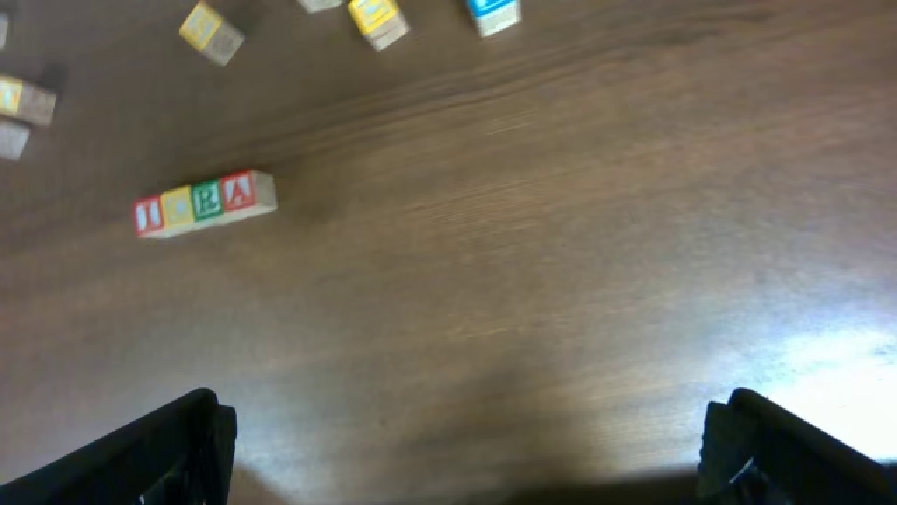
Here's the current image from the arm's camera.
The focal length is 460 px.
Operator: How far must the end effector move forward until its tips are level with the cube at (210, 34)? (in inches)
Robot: Something like 14.2 in.
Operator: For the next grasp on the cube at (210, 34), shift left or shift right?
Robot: That's left.
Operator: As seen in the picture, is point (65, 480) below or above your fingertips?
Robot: Point (65, 480) appears below the fingertips in the picture.
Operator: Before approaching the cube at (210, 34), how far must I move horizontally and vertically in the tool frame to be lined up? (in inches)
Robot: You'd move 8.1 in left and 3.1 in up.
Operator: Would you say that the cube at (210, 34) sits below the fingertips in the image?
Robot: No.
